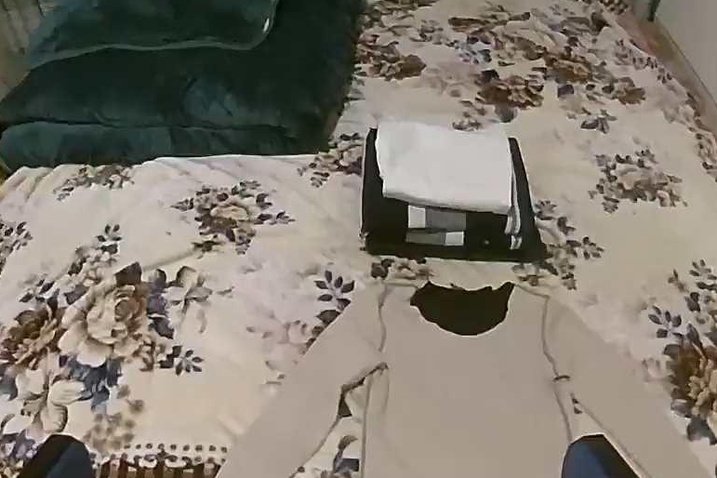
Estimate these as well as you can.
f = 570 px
Q1. How much length does the small white garment near <442, 166> have?
A1. Around 230 mm long.

Q2. Could you figure out which of the beige garment near <468, 422> and the small white garment near <442, 166> is farther away?
A2. The more distant is the small white garment.

